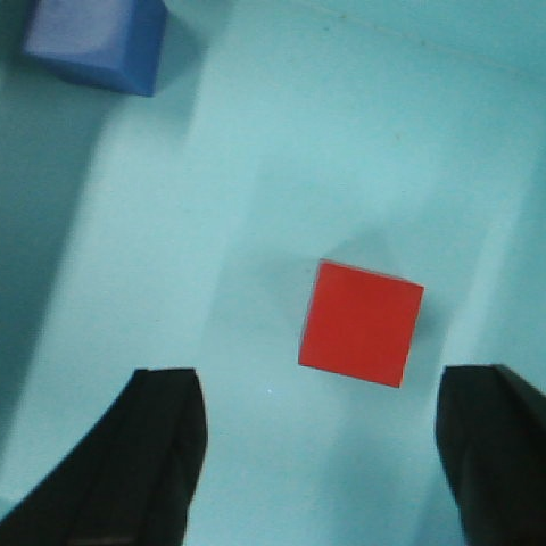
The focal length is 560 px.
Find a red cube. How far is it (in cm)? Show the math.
Position in the image: (360, 323)
Endpoints: (347, 376), (373, 272)
Size in the image = sqrt((373 - 347)**2 + (376 - 272)**2) = 107 px
Real size ~ 3.5 cm
Depth = focal length * real size / size in the image = 560 * 3.5 / 107 = 18.3 cm
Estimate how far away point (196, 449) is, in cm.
10.5
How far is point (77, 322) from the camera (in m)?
0.227
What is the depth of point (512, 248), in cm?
22.8
